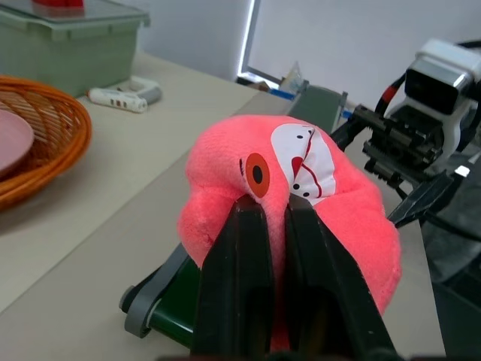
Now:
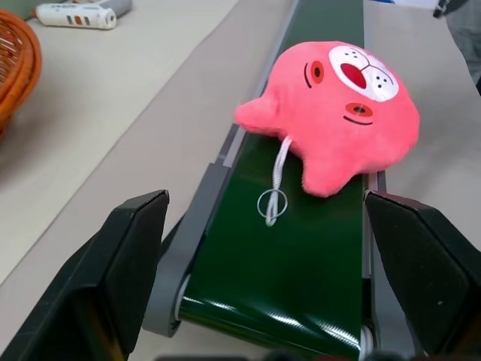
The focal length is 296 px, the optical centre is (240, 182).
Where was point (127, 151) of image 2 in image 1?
[134, 210]
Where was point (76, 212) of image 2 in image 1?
[87, 249]
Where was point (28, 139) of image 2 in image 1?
[64, 189]
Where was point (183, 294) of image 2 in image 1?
[152, 310]
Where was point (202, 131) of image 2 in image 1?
hidden
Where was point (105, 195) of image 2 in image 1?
[111, 240]
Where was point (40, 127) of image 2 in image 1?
[74, 181]
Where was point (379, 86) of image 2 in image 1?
moved
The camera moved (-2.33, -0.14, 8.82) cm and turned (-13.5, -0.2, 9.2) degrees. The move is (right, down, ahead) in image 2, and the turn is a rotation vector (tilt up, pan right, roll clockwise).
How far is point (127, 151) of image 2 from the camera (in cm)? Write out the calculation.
Same point in image 1: (134, 210)
Lens distortion: small
With the camera's turn undone = (134, 210) rotated by (13.5, 0.2, -9.2) degrees = (136, 157)
Shift in x = 136 - 127 = 9 px, too small to triangulate
Depth by eye ≈ 26.2 cm
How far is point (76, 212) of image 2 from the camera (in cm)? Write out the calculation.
Same point in image 1: (87, 249)
Lens distortion: small
With the camera's turn undone = (87, 249) rotated by (13.5, 0.2, -9.2) degrees = (100, 201)
Shift in x = 100 - 76 = 24 px
Pixels from centre = 100 - 240 = -140 px
Depth = (focal length * move right - pixels from centre * move ahead) / shift = (296 * (-2.33) - (-140) * 8.82) / 24 = (-689.68 - (-1234.8)) / 24 = 545.12 / 24 = 22.7 cm
